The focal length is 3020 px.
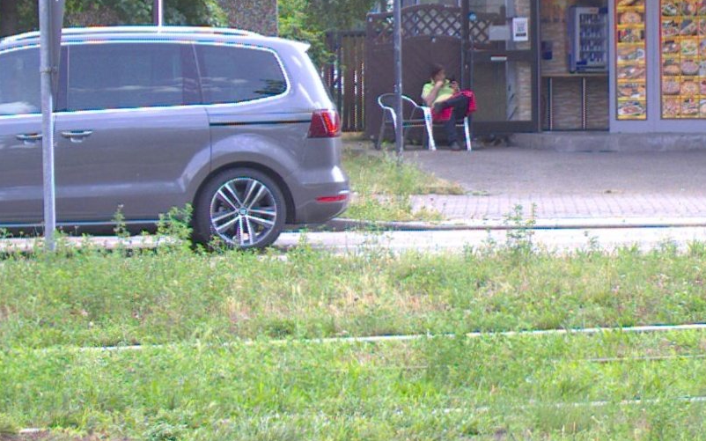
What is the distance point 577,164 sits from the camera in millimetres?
36152

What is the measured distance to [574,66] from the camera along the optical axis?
40.9 metres

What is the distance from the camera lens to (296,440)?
35.3 ft

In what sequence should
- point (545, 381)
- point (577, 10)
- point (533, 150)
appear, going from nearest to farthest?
1. point (545, 381)
2. point (533, 150)
3. point (577, 10)

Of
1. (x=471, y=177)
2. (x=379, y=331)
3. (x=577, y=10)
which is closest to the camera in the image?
(x=379, y=331)

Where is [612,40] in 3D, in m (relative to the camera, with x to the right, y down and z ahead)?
(3.50, -2.42, 40.73)

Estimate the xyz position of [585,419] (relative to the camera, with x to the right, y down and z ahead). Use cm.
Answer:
(87, 74, 1128)

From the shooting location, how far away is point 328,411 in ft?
38.9

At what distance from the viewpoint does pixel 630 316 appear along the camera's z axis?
53.1 ft

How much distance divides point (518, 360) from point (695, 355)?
167 centimetres

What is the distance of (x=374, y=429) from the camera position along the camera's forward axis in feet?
36.3

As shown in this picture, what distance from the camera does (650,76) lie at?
39144mm

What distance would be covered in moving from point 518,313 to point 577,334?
1.98 ft

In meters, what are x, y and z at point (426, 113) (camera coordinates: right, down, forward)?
(0.83, -1.19, 33.91)

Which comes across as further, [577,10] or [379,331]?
[577,10]

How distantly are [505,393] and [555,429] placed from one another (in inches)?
64.2

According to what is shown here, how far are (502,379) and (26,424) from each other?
8.23ft

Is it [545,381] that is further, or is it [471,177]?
[471,177]

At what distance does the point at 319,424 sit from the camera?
11394 millimetres

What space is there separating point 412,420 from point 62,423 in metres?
1.45

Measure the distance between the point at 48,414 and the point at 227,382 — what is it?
30.6 inches

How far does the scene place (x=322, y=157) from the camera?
22447 mm
